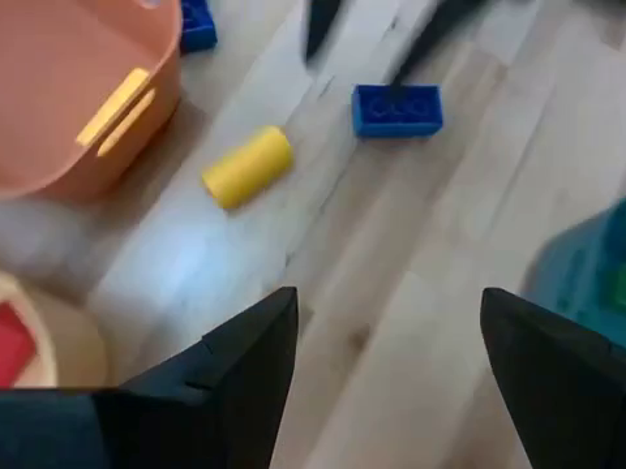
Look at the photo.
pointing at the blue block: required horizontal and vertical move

0.022 m to the right, 0.037 m up.

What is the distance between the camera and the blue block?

0.313 m.

